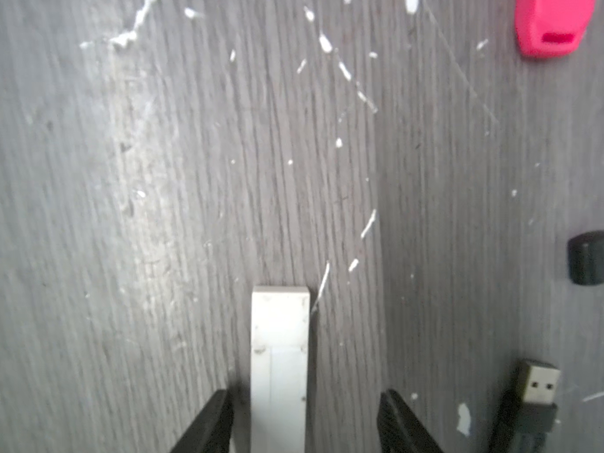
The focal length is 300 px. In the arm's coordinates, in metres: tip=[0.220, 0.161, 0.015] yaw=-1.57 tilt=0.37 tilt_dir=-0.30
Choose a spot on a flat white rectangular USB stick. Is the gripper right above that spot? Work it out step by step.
Flat white rectangular USB stick: pixel (280, 334)
Spot straight below the gripper: (311, 394)
Error right in the picture ~ -0.010 m
Error up in the picture ~ 0.023 m
Picture right, in the arm's axes = (cos(yaw), sin(yaw)) = (cos(-1.57), sin(-1.57)) = (0.001, -1.000)
Picture up, in the arm's axes = (-sin(yaw), cos(yaw)) = (1.000, 0.001)
Move = error right * picture right + error up * picture up = -0.010 * (0.001, -1.000) + 0.023 * (1.000, 0.001) = (0.023, 0.010) m
Target = tip + move = (0.220, 0.161) + (0.023, 0.010) = (0.243, 0.171) m
Length of the move = sqrt(0.023**2 + 0.010**2) = 0.025 m
Lined up (within 0.02 m)? 0.025 >= 0.02, so no
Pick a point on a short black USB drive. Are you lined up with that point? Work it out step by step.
Short black USB drive: pixel (525, 419)
Spot straight below the gripper: (311, 394)
Error right in the picture ~ 0.074 m
Error up in the picture ~ -0.009 m
Picture right, in the arm's axes = (cos(yaw), sin(yaw)) = (cos(-1.57), sin(-1.57)) = (0.001, -1.000)
Picture up, in the arm's axes = (-sin(yaw), cos(yaw)) = (1.000, 0.001)
Move = error right * picture right + error up * picture up = 0.074 * (0.001, -1.000) + (-0.009) * (1.000, 0.001) = (-0.009, -0.074) m
Target = tip + move = (0.220, 0.161) + (-0.009, -0.074) = (0.211, 0.087) m
Length of the move = sqrt((-0.009)**2 + (-0.074)**2) = 0.075 m
Lined up (within 0.02 m)? 0.075 >= 0.02, so no
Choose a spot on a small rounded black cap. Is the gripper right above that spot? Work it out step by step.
Small rounded black cap: pixel (597, 257)
Spot straight below the gripper: (311, 394)
Error right in the picture ~ 0.094 m
Error up in the picture ~ 0.044 m
Picture right, in the arm's axes = (cos(yaw), sin(yaw)) = (cos(-1.57), sin(-1.57)) = (0.001, -1.000)
Picture up, in the arm's axes = (-sin(yaw), cos(yaw)) = (1.000, 0.001)
Move = error right * picture right + error up * picture up = 0.094 * (0.001, -1.000) + 0.044 * (1.000, 0.001) = (0.044, -0.094) m
Target = tip + move = (0.220, 0.161) + (0.044, -0.094) = (0.264, 0.067) m
Length of the move = sqrt(0.044**2 + (-0.094)**2) = 0.104 m
Lined up (within 0.02 m)? 0.104 >= 0.02, so no
